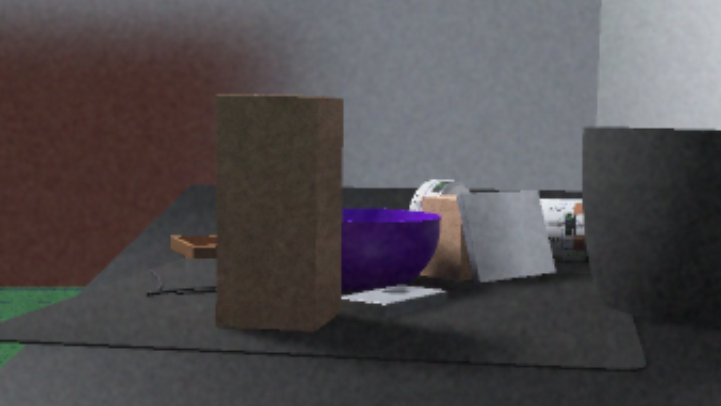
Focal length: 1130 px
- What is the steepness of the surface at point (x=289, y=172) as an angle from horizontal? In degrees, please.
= 90
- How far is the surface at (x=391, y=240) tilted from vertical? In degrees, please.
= 7
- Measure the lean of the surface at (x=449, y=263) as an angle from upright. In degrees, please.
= 0
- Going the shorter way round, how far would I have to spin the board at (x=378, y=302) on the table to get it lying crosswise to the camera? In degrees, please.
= 53
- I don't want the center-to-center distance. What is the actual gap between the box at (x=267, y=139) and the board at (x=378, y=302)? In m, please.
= 0.008
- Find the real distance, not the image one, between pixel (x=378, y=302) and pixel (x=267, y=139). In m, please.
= 0.153
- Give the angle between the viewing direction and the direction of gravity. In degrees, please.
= 86
